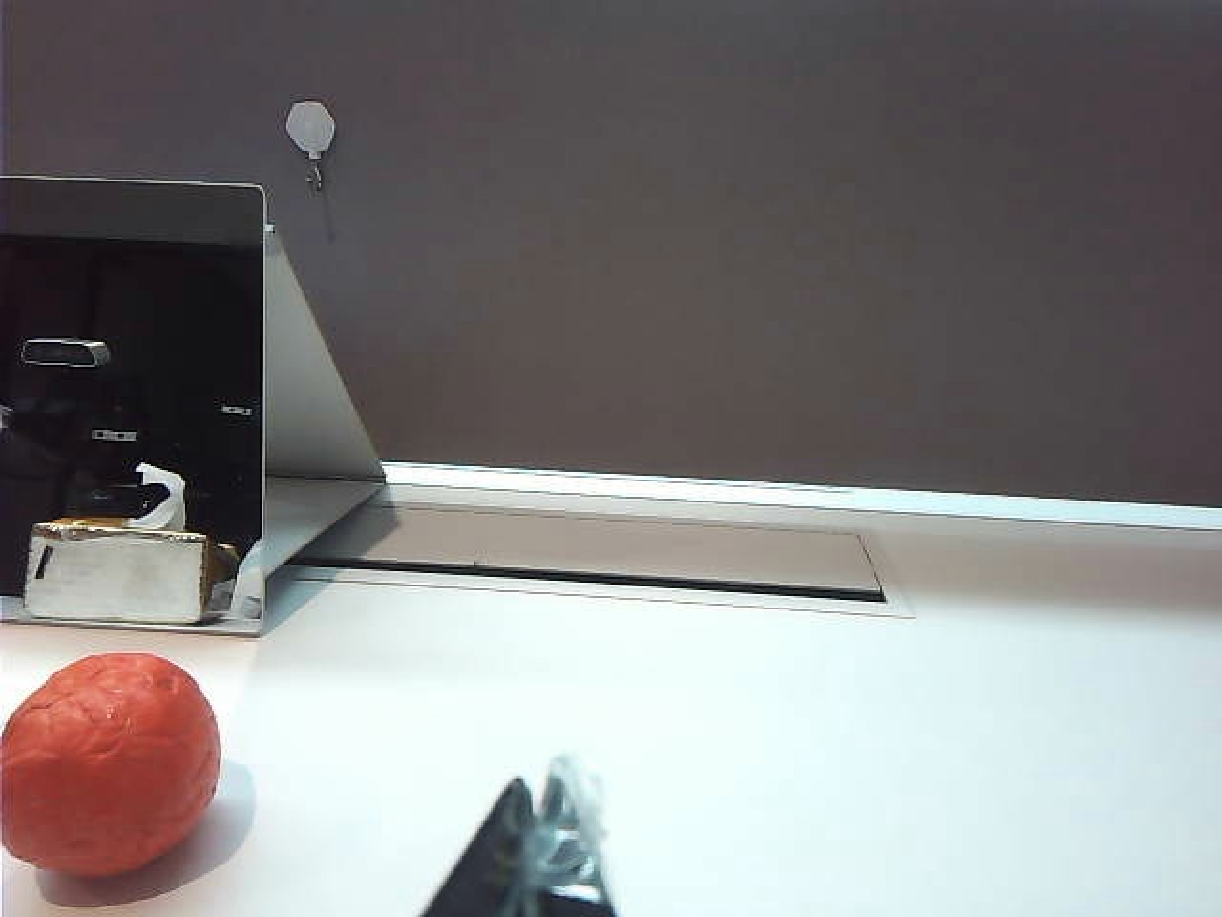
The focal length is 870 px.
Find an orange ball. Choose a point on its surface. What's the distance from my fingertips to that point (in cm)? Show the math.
Where the fingertips would meet: at (540, 794), depth: about 9.6 cm
Orange ball: at (111, 749), depth: about 28.5 cm
Ahead = object depth - fingertip depth = 28.5 - 9.6 = 18.9 cm
Right of the fingertips: about -15.8 cm
Down from the fingertips: about 5.9 cm
Straight-line distance = sqrt(ahead^2 + right^2 + down^2) = sqrt(18.9^2 + (-15.8)^2 + 5.9^2) = 25.3 cm
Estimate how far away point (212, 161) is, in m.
0.574
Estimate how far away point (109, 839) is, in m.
0.286
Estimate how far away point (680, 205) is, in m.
0.566
